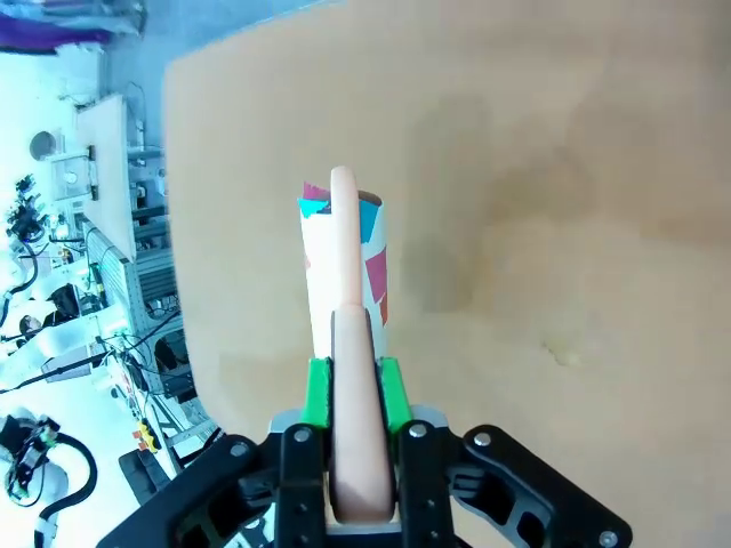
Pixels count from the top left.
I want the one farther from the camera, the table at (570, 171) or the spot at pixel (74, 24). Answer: The spot at pixel (74, 24).
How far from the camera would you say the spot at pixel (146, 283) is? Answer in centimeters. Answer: 149.0 centimeters.
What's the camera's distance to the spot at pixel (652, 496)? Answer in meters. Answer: 0.201 meters.
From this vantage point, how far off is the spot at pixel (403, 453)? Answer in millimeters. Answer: 103 millimeters.
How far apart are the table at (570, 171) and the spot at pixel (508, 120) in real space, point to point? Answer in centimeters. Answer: 4.8 centimeters.
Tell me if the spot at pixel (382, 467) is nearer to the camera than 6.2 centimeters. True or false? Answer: False.
